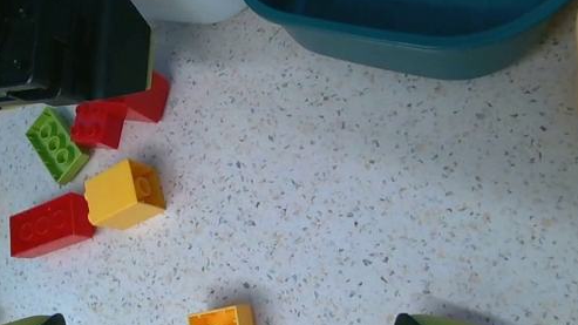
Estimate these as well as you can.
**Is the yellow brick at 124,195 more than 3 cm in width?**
Yes.

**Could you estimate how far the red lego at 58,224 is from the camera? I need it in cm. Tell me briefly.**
32.4 cm from the camera.

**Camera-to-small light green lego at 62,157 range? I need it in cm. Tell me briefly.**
Approximately 35.7 cm.

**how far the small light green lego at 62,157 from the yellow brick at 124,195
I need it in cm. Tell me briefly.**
roughly 9.7 cm

